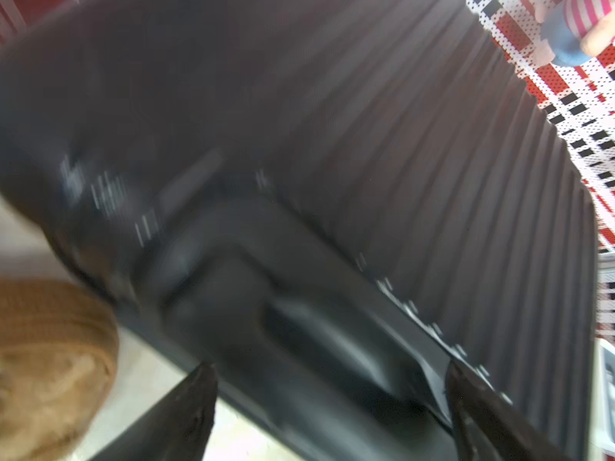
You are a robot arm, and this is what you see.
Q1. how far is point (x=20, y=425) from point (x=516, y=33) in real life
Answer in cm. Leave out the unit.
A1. 70.6

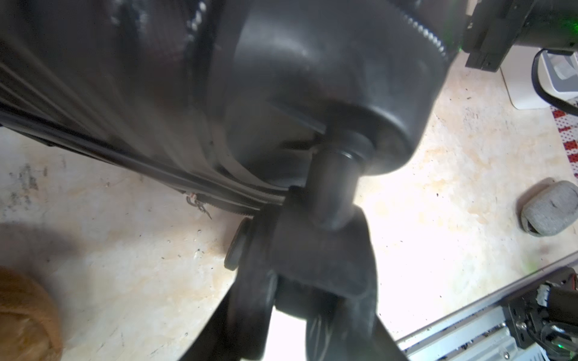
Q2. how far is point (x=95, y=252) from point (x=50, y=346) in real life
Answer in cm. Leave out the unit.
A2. 7.0

